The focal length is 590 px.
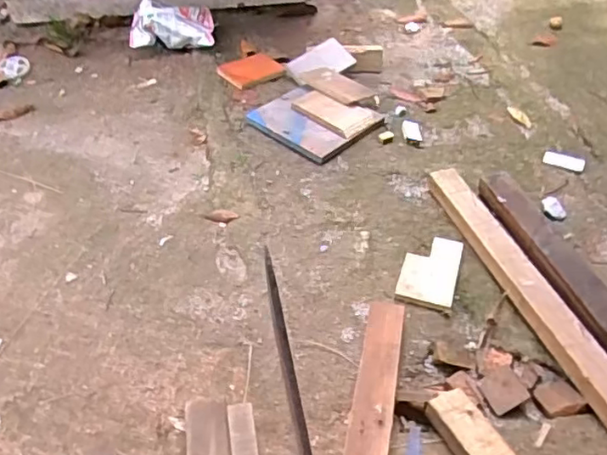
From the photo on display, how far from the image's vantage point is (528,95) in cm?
156.3

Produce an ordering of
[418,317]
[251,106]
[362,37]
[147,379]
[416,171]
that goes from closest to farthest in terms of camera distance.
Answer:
[147,379] < [418,317] < [416,171] < [251,106] < [362,37]

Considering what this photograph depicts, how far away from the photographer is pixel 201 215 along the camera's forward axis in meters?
1.232

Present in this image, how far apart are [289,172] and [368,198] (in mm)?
188

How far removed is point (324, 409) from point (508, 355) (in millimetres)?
332

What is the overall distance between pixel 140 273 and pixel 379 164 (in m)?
0.595

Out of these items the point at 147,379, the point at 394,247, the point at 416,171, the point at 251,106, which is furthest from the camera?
the point at 251,106

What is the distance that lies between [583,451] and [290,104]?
3.205ft

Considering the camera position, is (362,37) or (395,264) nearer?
(395,264)

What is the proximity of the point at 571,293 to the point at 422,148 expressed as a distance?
509mm

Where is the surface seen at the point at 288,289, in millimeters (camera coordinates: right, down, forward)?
(-29, 115, 1103)

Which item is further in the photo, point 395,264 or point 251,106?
point 251,106

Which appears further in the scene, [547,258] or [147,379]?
[547,258]

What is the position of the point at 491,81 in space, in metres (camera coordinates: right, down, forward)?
(0.510, -0.397, 1.629)

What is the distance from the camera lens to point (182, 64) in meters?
1.692

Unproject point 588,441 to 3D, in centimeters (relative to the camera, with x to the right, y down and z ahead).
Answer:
(42.2, 31.8, 89.9)

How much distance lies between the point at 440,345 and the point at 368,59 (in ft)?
3.014

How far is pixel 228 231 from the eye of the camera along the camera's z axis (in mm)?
1201

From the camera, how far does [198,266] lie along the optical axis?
113.4 centimetres

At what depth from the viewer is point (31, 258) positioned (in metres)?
1.155

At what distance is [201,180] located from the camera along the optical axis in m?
1.336

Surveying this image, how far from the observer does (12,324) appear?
1.027 m

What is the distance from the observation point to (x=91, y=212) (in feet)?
4.126
